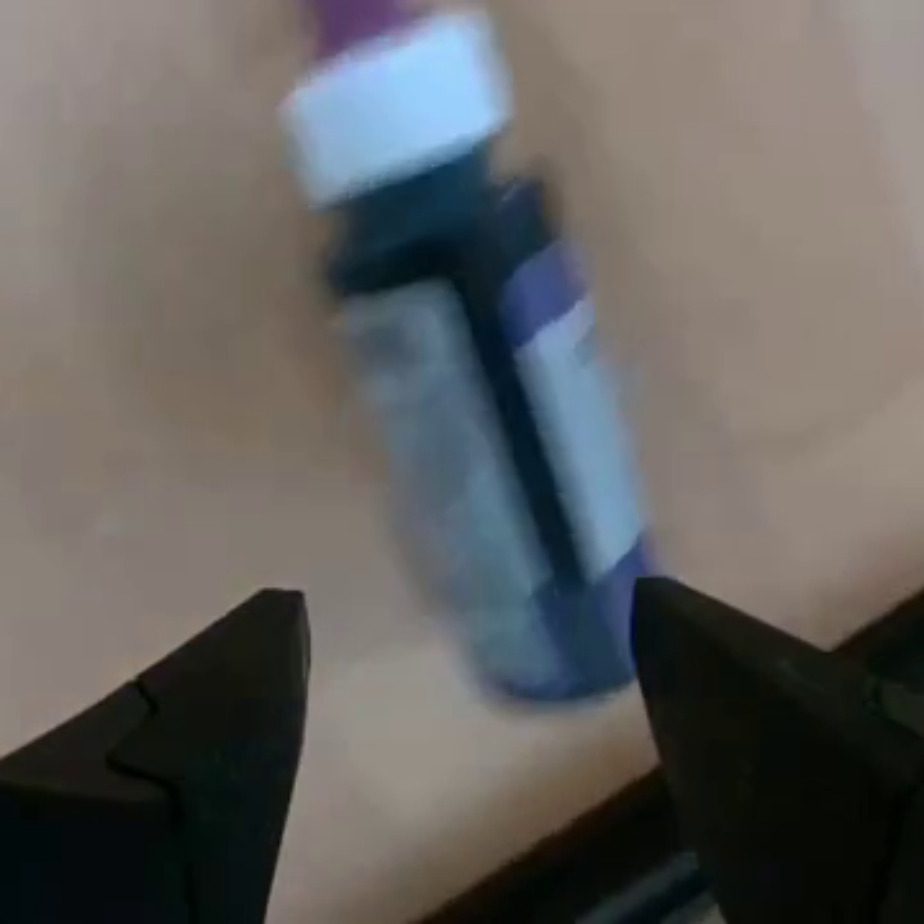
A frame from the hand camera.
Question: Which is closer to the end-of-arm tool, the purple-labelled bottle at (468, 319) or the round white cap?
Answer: the purple-labelled bottle

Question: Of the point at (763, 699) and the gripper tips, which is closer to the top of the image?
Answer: the gripper tips

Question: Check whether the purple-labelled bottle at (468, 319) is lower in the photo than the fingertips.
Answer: no

